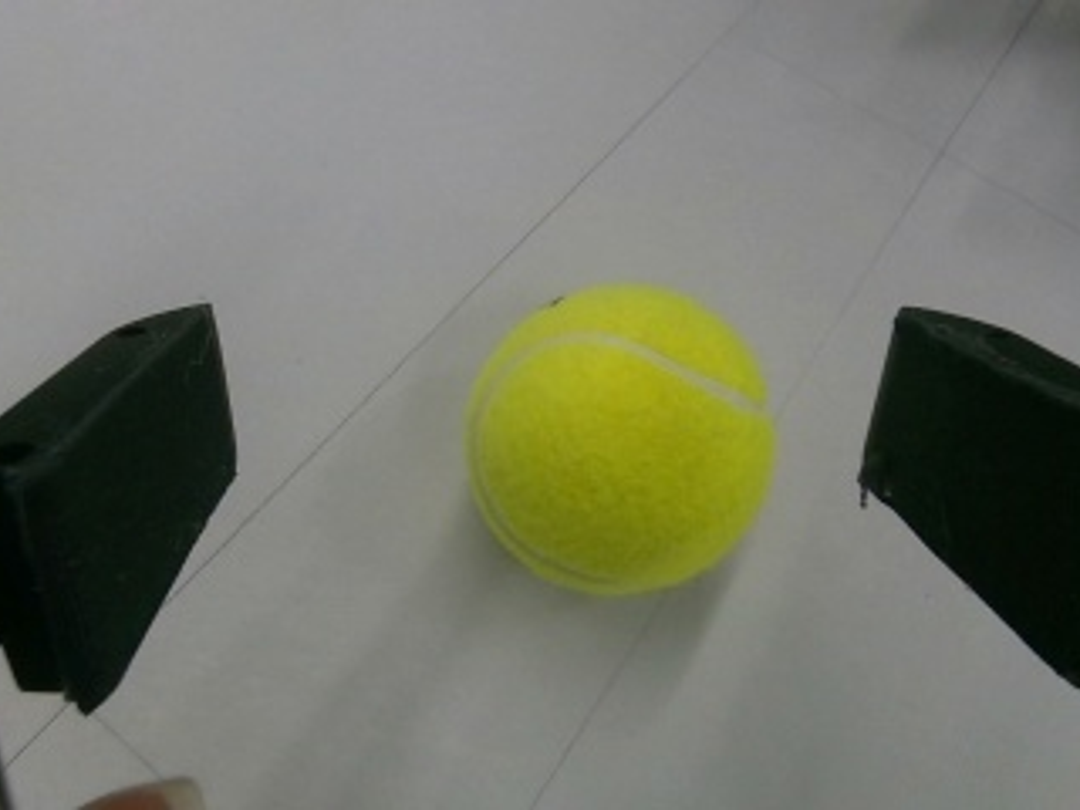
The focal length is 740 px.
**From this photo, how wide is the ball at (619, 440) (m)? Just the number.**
0.062

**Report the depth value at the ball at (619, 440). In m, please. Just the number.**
0.132

